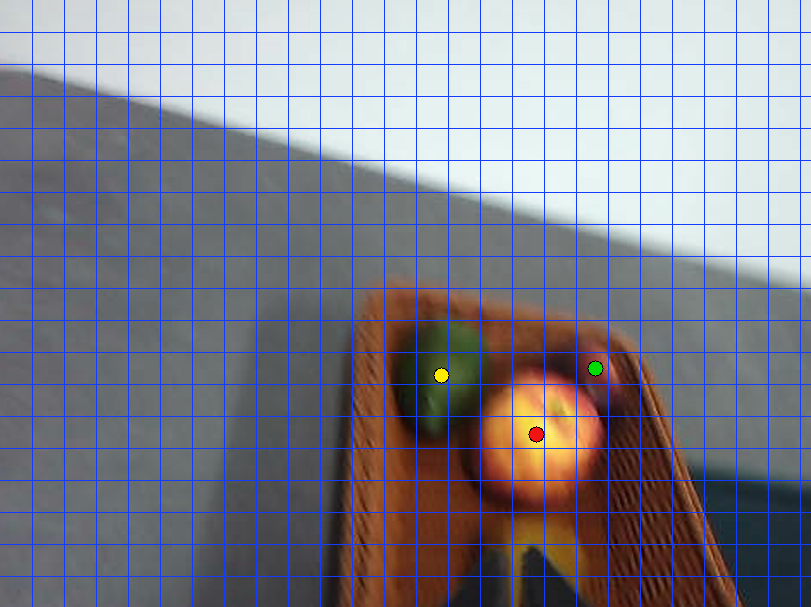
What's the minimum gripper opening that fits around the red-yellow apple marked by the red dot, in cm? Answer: 7.0
